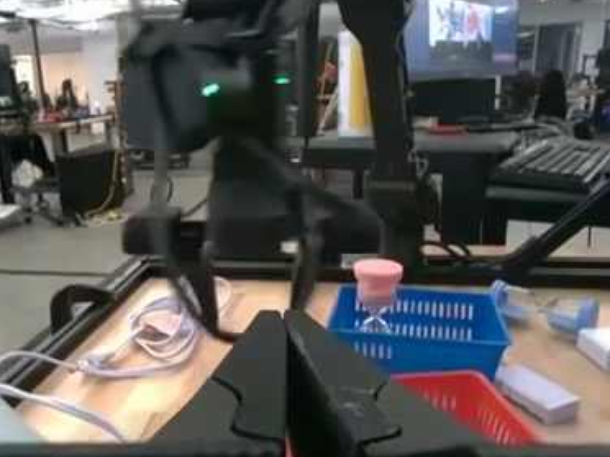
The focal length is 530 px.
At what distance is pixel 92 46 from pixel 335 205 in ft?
16.851

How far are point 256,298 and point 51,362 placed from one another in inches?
10.67

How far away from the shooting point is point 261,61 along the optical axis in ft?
1.135

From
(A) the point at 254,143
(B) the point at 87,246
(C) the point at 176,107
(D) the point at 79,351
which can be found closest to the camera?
(C) the point at 176,107

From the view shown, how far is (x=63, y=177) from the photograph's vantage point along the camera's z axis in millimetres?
3939

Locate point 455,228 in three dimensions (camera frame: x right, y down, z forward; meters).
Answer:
(0.284, 0.000, 1.069)

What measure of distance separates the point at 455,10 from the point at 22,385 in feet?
3.715

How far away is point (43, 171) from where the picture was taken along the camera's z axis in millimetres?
4361

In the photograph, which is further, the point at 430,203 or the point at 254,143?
the point at 430,203

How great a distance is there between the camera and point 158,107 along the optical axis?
0.299 m

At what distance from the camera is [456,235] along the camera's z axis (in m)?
1.073

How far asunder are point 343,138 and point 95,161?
11.295 feet

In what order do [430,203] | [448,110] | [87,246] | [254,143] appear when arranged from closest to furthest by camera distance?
[254,143] < [430,203] < [448,110] < [87,246]

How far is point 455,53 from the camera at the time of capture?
1231 mm

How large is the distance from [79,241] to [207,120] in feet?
12.218

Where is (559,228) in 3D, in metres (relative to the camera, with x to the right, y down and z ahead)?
(0.322, 0.000, 0.724)

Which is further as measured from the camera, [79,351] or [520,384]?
[79,351]

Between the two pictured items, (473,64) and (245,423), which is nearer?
(245,423)

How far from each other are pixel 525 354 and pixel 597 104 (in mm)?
4826

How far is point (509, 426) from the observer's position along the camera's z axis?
0.359 metres

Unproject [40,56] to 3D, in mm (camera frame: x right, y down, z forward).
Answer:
(-2480, -1618, 4714)

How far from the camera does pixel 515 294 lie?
2.260 ft

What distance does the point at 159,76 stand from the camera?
0.295 m
